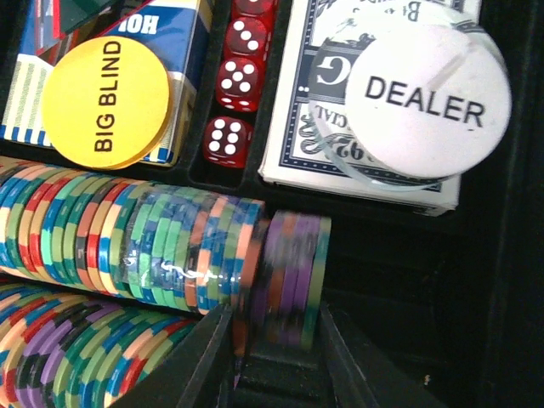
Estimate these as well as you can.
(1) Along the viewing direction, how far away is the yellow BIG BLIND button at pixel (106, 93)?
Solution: Approx. 11.3 cm
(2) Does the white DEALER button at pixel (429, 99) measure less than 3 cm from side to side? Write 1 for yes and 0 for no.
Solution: 0
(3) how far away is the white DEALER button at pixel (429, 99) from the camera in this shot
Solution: Approx. 9.6 cm
